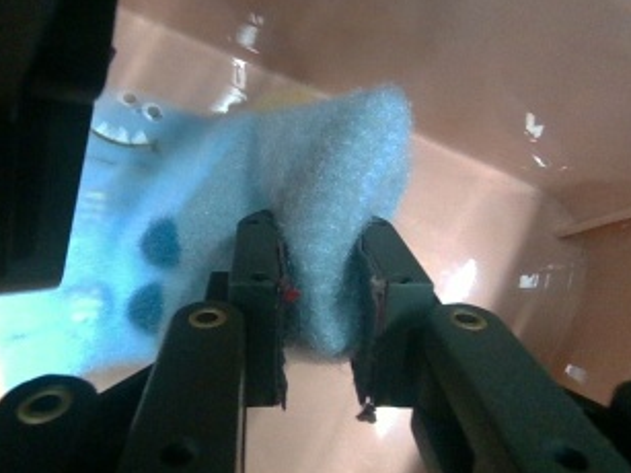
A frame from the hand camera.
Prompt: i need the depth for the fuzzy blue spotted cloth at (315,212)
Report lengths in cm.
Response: 9.2 cm

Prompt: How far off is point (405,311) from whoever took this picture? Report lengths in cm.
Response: 7.6 cm

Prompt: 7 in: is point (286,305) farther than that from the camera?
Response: Nope

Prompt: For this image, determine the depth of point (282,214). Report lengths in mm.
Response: 97 mm

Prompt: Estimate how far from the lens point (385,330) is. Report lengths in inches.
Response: 3.0 in

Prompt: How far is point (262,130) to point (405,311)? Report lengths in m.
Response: 0.060 m

